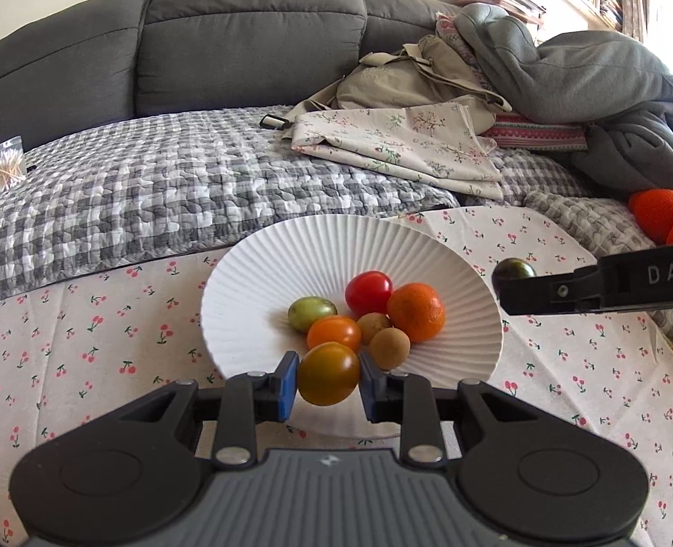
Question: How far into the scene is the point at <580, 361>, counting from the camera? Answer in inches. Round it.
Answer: 9 in

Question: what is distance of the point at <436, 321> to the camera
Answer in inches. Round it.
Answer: 8 in

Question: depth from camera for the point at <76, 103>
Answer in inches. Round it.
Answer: 20 in

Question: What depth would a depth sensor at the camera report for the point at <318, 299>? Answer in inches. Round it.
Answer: 9 in

